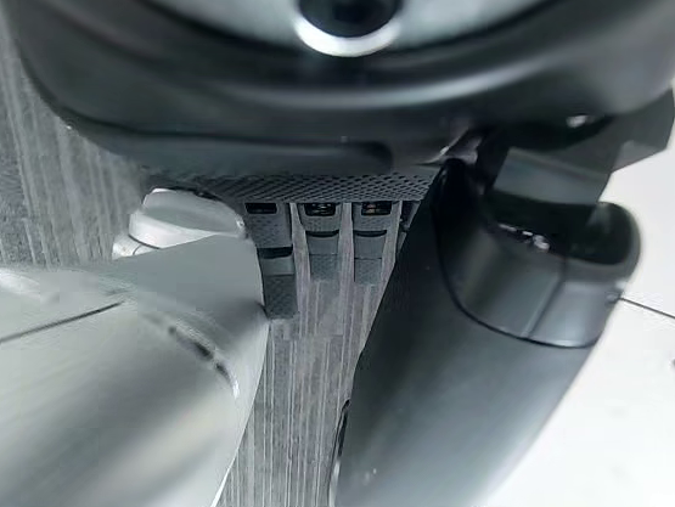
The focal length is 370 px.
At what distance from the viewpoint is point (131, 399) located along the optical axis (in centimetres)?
8.3

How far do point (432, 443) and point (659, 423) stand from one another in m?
0.38

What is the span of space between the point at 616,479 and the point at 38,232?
2.534ft

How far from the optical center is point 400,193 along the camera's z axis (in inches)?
4.03

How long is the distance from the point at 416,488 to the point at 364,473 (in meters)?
0.01

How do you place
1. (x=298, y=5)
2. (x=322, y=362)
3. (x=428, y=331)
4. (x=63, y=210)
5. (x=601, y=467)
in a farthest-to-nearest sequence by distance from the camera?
(x=322, y=362)
(x=63, y=210)
(x=601, y=467)
(x=428, y=331)
(x=298, y=5)

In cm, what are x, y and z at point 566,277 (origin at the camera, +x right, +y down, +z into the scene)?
(3.2, 0.3, 5.1)

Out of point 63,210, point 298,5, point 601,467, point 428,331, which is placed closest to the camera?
point 298,5

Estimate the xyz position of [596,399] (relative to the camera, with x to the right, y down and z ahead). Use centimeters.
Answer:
(27.1, 15.3, 37.3)

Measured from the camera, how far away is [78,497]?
0.07 metres

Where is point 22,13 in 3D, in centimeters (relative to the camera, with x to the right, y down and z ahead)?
(-3.9, -3.0, 4.7)

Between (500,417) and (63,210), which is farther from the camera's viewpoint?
(63,210)

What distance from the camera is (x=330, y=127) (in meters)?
0.06

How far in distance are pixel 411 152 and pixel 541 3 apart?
0.084 ft

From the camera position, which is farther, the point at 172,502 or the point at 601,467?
the point at 601,467

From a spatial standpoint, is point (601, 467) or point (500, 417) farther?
point (601, 467)

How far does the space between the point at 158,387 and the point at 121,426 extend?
12mm

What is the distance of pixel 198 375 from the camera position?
9.8 centimetres

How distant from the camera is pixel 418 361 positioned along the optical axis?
6.6 centimetres

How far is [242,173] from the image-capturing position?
0.228 ft

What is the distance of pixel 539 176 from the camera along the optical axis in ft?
0.17

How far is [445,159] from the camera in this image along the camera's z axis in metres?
0.07

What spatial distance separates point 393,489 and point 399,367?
34 mm
